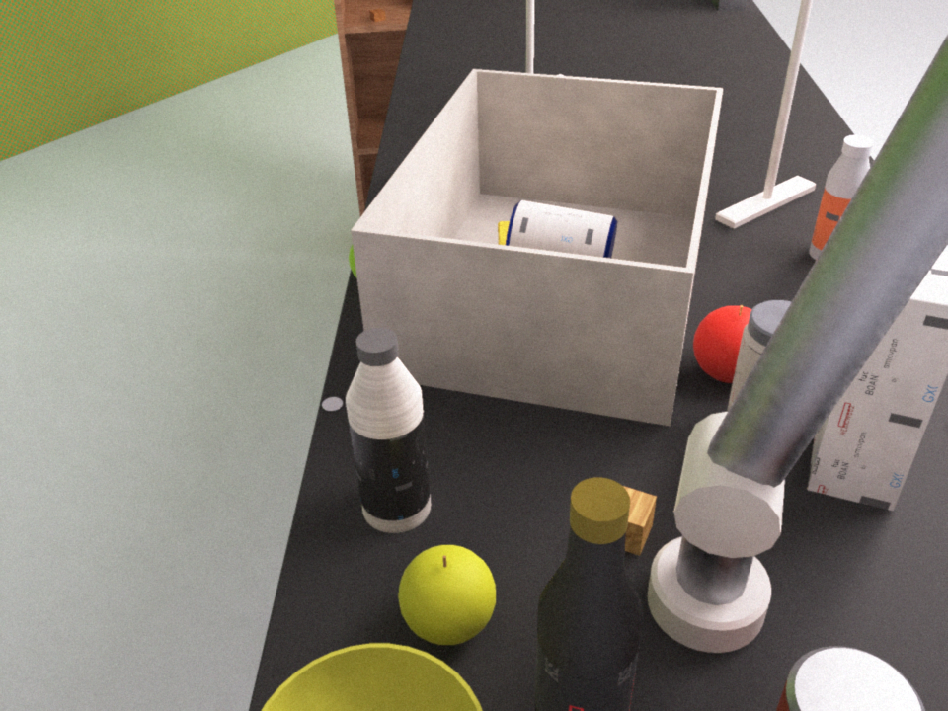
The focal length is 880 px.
Who's farther from the camera here, the can located at (x=561, y=230) or the bottle located at (x=590, y=609)? The can
Who's farther from the camera here, point (x=669, y=529) or the coin located at (x=332, y=404)? The coin located at (x=332, y=404)
Who's farther from the camera here, point (x=820, y=11) or point (x=692, y=79)? Point (x=820, y=11)
Who's farther from the camera here, point (x=523, y=156) or point (x=743, y=381)? Point (x=523, y=156)
